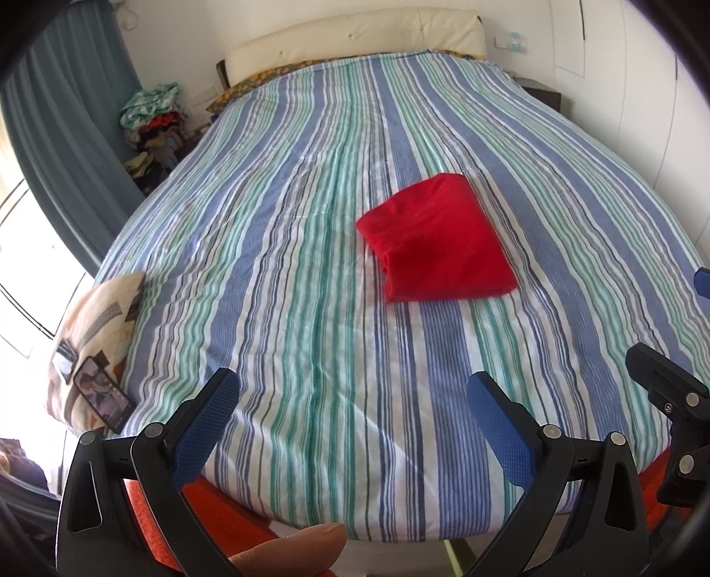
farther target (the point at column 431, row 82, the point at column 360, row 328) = point at column 431, row 82
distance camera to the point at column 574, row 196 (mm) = 389
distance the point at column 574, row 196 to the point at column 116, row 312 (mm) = 950
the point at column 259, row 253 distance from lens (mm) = 465
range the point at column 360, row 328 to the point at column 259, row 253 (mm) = 247
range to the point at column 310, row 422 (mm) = 270
